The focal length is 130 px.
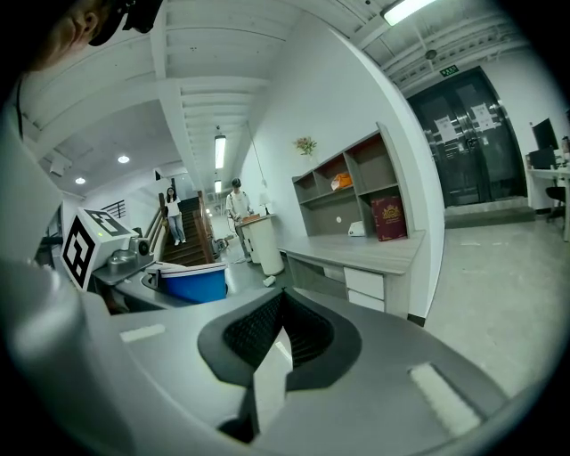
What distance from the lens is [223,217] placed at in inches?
161.96

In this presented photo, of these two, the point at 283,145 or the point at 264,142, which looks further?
the point at 264,142

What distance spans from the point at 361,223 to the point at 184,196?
5.396 metres

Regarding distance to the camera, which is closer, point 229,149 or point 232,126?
point 232,126

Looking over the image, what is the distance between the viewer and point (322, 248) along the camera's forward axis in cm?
86.8

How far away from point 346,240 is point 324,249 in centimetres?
17.0

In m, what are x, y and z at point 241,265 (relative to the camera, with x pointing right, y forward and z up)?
(-0.828, 2.453, -0.785)

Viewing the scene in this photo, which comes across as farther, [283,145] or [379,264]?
[283,145]

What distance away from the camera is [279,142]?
1516mm

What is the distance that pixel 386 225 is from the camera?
24.25 inches

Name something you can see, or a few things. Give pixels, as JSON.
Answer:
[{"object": "blue bin", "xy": [193, 284]}]

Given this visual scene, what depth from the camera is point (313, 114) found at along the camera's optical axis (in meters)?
0.951

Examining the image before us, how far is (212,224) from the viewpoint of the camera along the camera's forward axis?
155.79 inches

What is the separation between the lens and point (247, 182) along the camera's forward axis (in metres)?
2.934

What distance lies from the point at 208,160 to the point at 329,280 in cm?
364.5

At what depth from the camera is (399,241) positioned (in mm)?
557

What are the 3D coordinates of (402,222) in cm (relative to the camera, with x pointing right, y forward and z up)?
(61.8, 58.1, 1.4)

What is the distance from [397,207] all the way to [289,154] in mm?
1205
